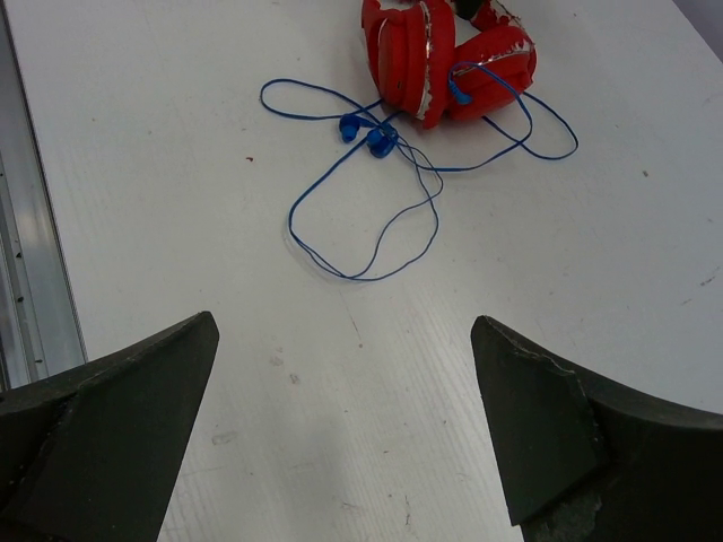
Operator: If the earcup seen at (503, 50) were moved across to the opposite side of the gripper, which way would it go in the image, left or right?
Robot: Left
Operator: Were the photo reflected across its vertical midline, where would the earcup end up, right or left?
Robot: Left
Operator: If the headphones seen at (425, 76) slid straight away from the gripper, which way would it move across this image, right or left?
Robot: Right
